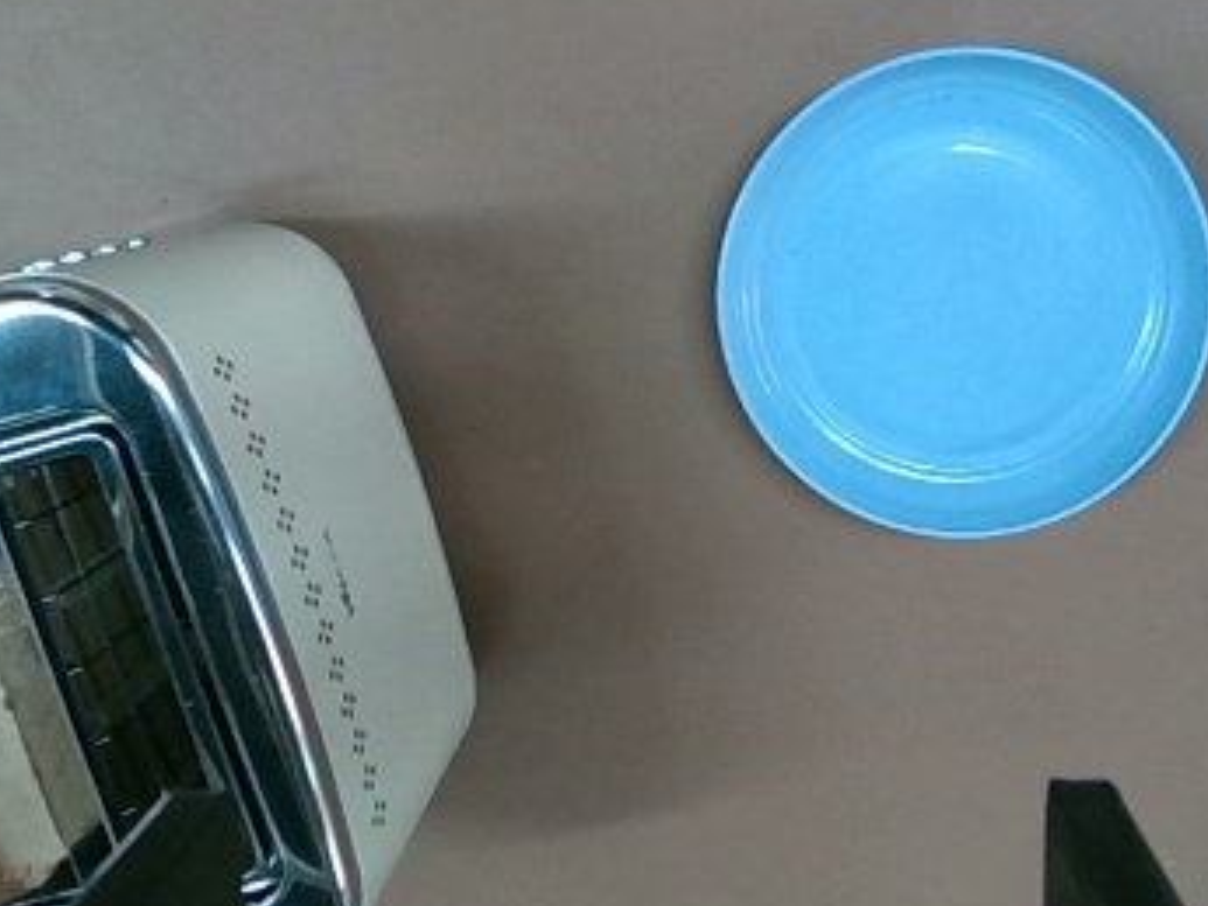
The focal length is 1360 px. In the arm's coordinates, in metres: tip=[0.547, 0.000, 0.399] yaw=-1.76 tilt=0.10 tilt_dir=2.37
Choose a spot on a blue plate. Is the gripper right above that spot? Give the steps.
Blue plate: pixel (964, 253)
Where the gripper would land: (767, 287)
Error right in the image ≈ 0.080 m
Error up in the image ≈ 0.011 m
Image right, in the arm's axes = (cos(yaw), sin(yaw)) = (cos(-1.76), sin(-1.76)) = (-0.188, -0.982)
Image up, in the arm's axes = (-sin(yaw), cos(yaw)) = (0.982, -0.188)
Move = error right · image right + error up · image up = 0.080 · (-0.188, -0.982) + 0.011 · (0.982, -0.188) = (-0.004, -0.081) m
Goal = tip + move = (0.547, 0.000) + (-0.004, -0.081) = (0.543, -0.081) m
Distance to move = √((-0.004)² + (-0.081)²) = 0.081 m
Lined up (within 0.02 m)? 0.081 ≥ 0.02, so no
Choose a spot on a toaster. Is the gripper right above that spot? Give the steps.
Toaster: pixel (148, 425)
Where the gripper would land: (767, 287)
Error right in the image ≈ -0.177 m
Error up in the image ≈ -0.011 m
Image right, in the arm's axes = (cos(yaw), sin(yaw)) = (cos(-1.76), sin(-1.76)) = (-0.188, -0.982)
Image up, in the arm's axes = (-sin(yaw), cos(yaw)) = (0.982, -0.188)
Move = error right · image right + error up · image up = -0.177 · (-0.188, -0.982) + (-0.011) · (0.982, -0.188) = (0.022, 0.176) m
Goal = tip + move = (0.547, 0.000) + (0.022, 0.176) = (0.569, 0.176) m
Distance to move = √(0.022² + 0.176²) = 0.177 m
Lined up (within 0.02 m)? 0.177 ≥ 0.02, so no
